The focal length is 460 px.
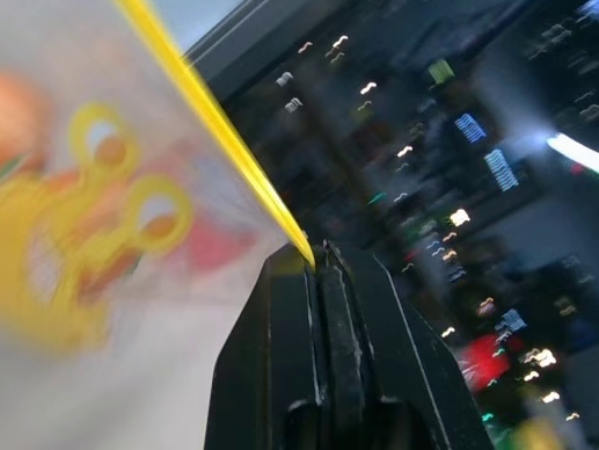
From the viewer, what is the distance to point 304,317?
0.069m

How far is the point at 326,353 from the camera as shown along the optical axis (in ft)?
0.215

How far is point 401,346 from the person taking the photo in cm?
6.5

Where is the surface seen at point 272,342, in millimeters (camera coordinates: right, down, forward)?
(-4, 17, 65)

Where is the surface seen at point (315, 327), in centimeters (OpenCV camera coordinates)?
(0.2, 1.5, 6.9)

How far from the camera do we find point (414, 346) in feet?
0.216

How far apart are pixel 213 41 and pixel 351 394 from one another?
73.3 centimetres

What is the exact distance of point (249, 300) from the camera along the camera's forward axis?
0.077 metres

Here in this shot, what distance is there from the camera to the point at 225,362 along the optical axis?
0.214 ft

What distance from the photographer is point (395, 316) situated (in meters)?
0.070

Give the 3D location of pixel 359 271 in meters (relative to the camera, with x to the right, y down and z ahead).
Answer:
(0.010, 0.008, 0.078)

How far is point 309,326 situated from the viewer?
0.223 feet

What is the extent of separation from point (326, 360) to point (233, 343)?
0.56 inches

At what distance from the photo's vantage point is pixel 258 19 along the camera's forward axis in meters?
0.741
